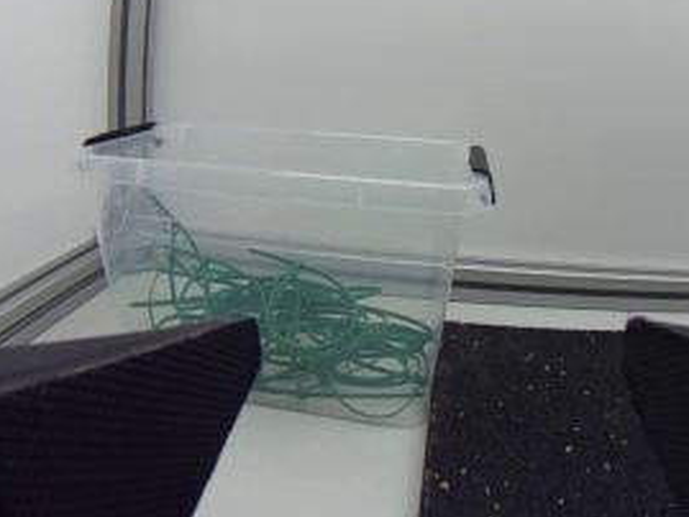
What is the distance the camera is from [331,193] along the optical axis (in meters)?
0.322

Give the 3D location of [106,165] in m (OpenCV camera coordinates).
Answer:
(-0.159, -0.057, 0.360)

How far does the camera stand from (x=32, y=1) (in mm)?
449

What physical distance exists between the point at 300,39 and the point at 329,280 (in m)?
0.347

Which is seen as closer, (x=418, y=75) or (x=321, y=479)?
(x=321, y=479)

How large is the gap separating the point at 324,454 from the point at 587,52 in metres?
0.466

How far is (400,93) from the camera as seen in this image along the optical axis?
0.593m

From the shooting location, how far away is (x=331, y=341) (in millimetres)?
372

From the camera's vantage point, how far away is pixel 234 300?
14.80 inches

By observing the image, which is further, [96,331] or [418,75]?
[418,75]

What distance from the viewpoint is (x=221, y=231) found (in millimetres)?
356

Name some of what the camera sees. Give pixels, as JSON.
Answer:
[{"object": "transparent bin", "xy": [285, 152]}]

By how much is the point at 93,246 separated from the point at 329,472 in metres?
0.398

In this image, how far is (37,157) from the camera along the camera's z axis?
50.7 cm

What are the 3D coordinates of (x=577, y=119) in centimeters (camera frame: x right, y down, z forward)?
(24.4, -14.5, 56.4)

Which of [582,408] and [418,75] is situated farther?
[418,75]

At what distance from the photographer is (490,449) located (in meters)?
0.347

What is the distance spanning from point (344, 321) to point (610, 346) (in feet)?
0.840
